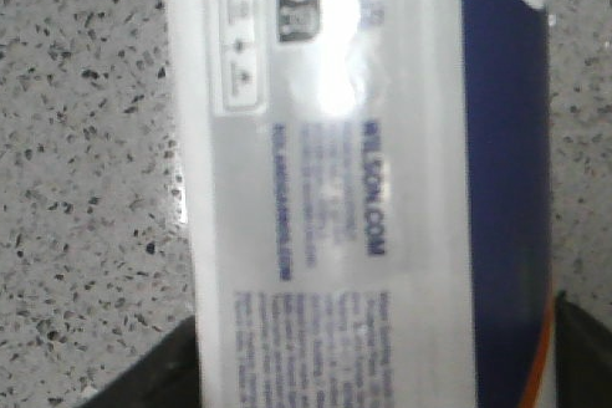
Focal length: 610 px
depth from camera for the can at (358, 44)
[A] 10.8 cm
[B] 7.6 cm
Answer: B
Quick one: lateral offset from the jaws to the can at (358, 44)? Use centimetres.
Answer: 0.4 cm to the left
In the image seen by the wrist camera, must the arm shift upward or downward to aim at the can at (358, 44)?
[A] up
[B] down
Answer: A
